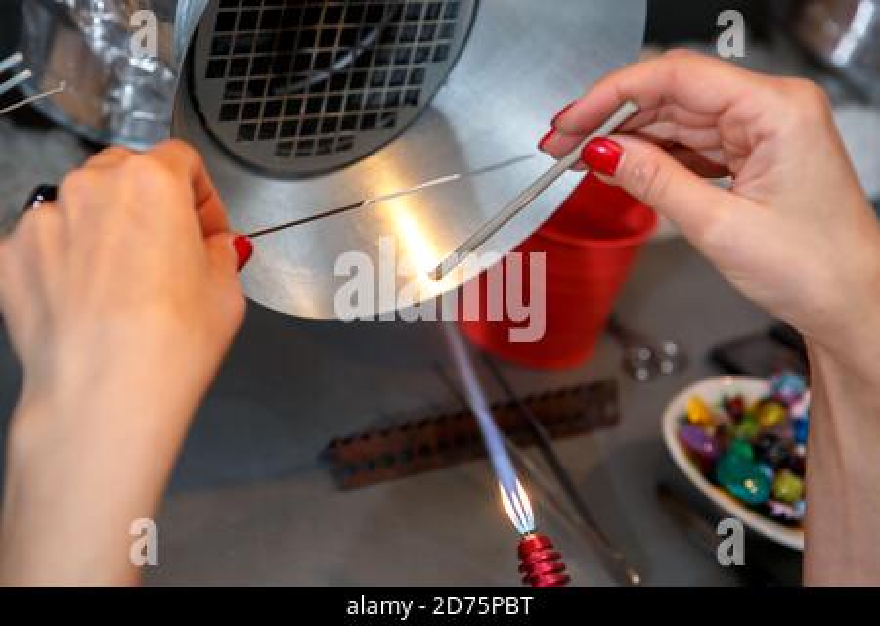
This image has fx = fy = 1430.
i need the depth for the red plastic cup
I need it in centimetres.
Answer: Depth: 85.5 centimeters.
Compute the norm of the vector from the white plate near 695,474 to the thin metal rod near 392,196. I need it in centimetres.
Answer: Somewhere around 23.0 centimeters.
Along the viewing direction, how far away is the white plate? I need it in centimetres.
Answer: About 78.6 centimeters.
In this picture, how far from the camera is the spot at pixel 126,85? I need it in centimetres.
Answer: It's 76.5 centimeters away.
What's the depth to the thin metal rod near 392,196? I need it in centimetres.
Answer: The depth is 72.2 centimeters.
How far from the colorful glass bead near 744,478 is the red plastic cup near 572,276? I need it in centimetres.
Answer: Roughly 16.0 centimeters in a straight line.
